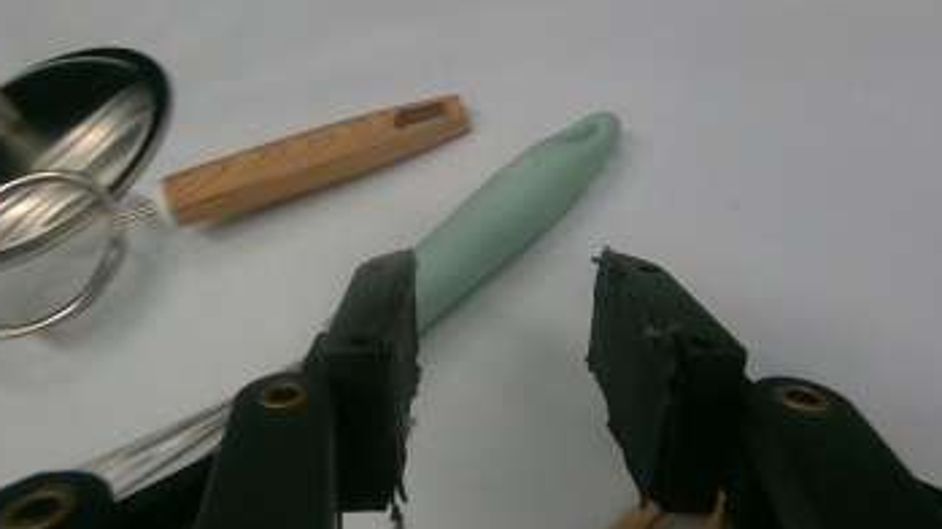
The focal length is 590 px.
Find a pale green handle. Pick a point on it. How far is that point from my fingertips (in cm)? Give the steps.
Where the fingertips would meet: at (493, 308), depth ≈ 11.2 cm
Pale green handle: at (533, 187), depth ≈ 19.4 cm
Forward = object depth - fingertip depth = 19.4 - 11.2 = 8.2 cm
Right of the fingertips ≈ 2.0 cm
Down from the fingertips ≈ -3.5 cm
Total distance = √(forward² + right² + down²) = √(8.2² + 2.0² + (-3.5)²) = 9.1 cm
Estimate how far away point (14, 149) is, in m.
0.28
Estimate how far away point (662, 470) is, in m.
0.08
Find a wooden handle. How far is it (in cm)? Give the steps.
Position in the image: (236, 184)
Edges: (163, 206), (465, 113)
Size in pixels = √((465 - 163)² + (206 - 113)²) = 316 px
Real size ≈ 11.8 cm
Distance from the camera = focal length × real size / size in pixels = 590 × 11.8 / 316 = 22.0 cm
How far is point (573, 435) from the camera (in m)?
0.17
